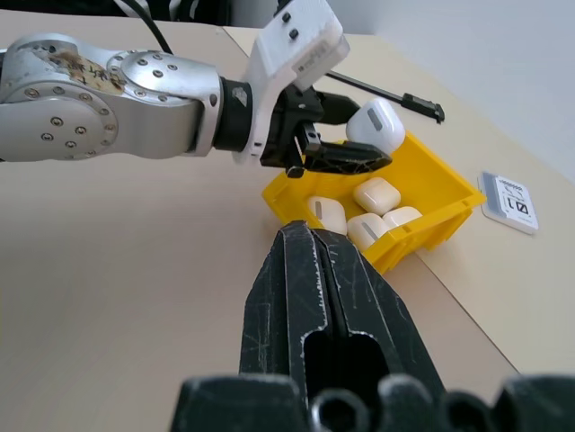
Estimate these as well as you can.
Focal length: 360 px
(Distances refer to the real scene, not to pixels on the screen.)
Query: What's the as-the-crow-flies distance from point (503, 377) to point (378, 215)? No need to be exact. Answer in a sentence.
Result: Taking depth into account, point (503, 377) and point (378, 215) are 171 mm apart.
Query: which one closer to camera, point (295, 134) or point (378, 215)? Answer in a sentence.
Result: Between point (295, 134) and point (378, 215), the one more in the foreground is point (295, 134).
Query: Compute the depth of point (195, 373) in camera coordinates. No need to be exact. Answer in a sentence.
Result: The range from the camera to point (195, 373) is 225 mm.
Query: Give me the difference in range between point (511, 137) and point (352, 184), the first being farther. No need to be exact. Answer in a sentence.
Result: The difference in camera distance, point (511, 137) minus point (352, 184), is 247 mm.
